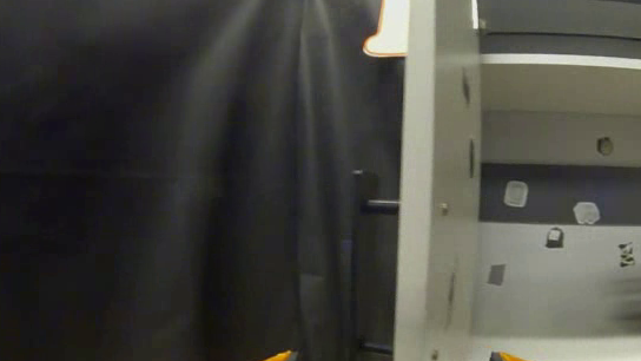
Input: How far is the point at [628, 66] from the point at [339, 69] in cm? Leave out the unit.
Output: 62.0
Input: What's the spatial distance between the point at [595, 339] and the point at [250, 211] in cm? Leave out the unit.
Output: 65.3
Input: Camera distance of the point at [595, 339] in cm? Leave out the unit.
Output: 42.1
